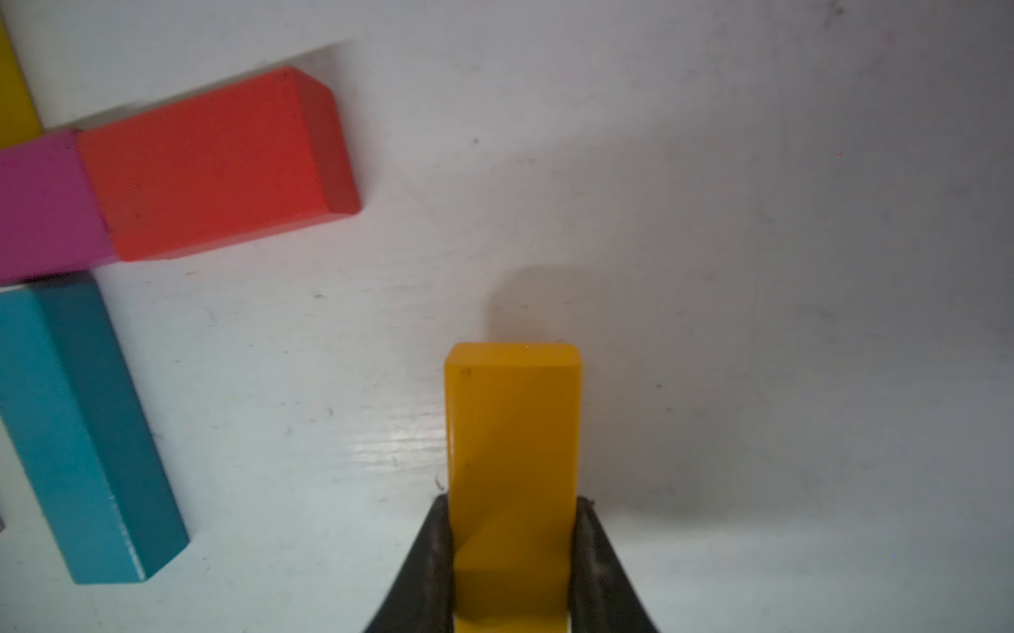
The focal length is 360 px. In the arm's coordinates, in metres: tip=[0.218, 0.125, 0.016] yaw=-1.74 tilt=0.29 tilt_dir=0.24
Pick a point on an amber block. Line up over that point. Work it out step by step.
Amber block: at (513, 439)
Going straight down, the gripper lands at: (525, 520)
Gap right in the image: about -0.002 m
Gap up in the image: about 0.029 m
Image right, in the arm's axes = (cos(yaw), sin(yaw)) = (cos(-1.74), sin(-1.74)) = (-0.168, -0.986)
Image up, in the arm's axes = (-sin(yaw), cos(yaw)) = (0.986, -0.168)
Move = gap right * image right + gap up * image up = -0.002 * (-0.168, -0.986) + 0.029 * (0.986, -0.168) = (0.029, -0.003) m
New position = tip + move = (0.218, 0.125) + (0.029, -0.003) = (0.247, 0.122) m
Distance to move = sqrt(0.029^2 + (-0.003)^2) = 0.029 m
Already lined up (within 0.02 m)? 0.029 >= 0.02, so no
